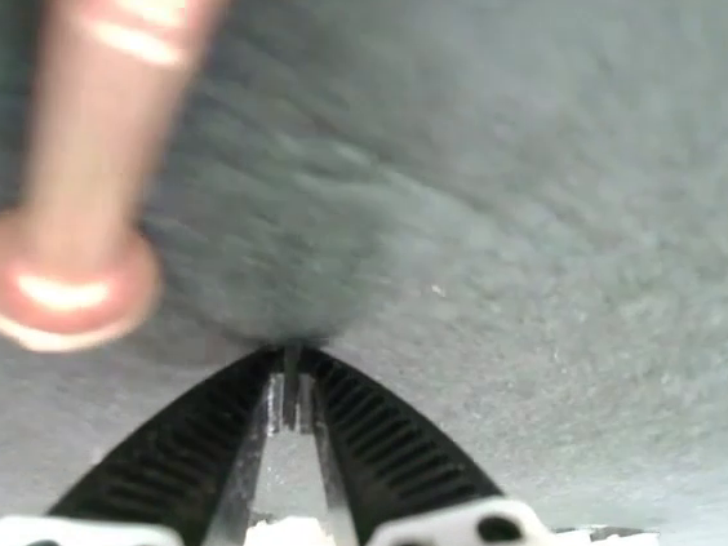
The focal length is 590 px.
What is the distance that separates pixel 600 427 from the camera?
185mm

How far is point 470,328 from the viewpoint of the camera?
0.125 m

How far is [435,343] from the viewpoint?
131 millimetres

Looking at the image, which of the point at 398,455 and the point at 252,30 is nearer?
the point at 252,30

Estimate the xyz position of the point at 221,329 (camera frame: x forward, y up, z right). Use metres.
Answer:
(0.125, -0.012, -0.031)

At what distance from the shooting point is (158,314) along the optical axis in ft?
0.390

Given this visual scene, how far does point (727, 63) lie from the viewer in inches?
2.74

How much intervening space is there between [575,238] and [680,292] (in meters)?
0.030

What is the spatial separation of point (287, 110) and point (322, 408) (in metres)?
0.054

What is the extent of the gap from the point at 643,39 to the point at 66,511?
0.300ft

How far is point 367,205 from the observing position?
3.56 inches

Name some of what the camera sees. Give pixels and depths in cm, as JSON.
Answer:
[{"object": "copper bolt", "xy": [72, 213], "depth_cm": 7.2}]

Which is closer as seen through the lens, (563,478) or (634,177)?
(634,177)

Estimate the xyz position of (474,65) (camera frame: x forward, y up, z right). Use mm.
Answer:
(69, 24, 13)

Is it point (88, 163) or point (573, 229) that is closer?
point (88, 163)

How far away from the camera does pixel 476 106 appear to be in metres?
0.074

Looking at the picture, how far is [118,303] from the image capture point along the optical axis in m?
0.086
